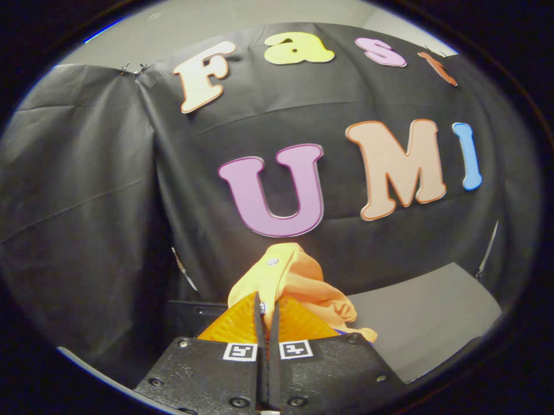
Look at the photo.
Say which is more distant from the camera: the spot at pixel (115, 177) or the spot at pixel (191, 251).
the spot at pixel (191, 251)
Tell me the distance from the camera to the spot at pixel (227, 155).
21 inches
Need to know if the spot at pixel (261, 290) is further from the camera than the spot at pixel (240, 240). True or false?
false
